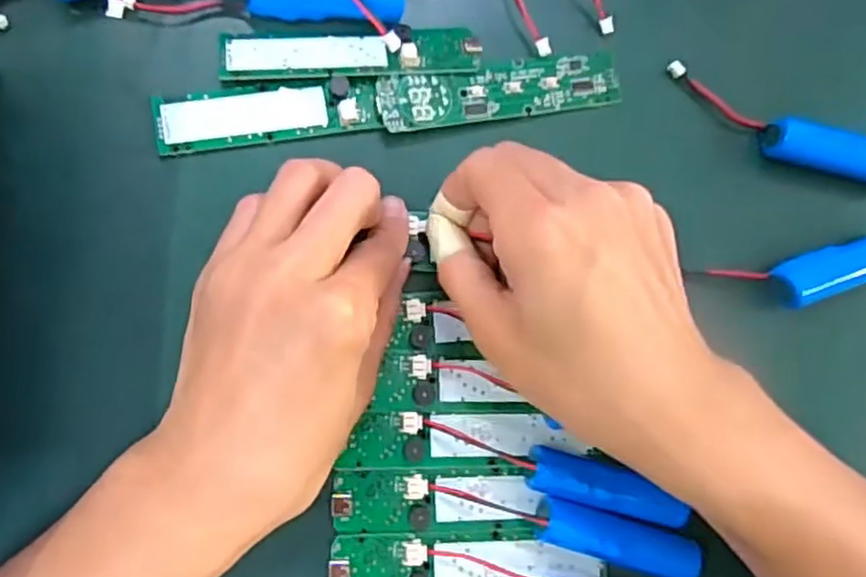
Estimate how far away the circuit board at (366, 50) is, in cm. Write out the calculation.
Endpoints: (221, 60), (481, 49)
Real size ≈ 11.6 cm
Size in the image = √((481 - 221)² + (60 - 49)²) = 260 px
Focal length ≈ 690 px
Depth = focal length · real size / size in the image = 690 · 11.6 / 260 = 30.8 cm
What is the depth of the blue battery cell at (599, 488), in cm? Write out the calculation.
Endpoints: (534, 466), (691, 510)
Real size ≈ 6.7 cm
Size in the image = √((691 - 534)² + (510 - 466)²) = 163 px
Depth = focal length · real size / size in the image = 690 · 6.7 / 163 = 28.4 cm
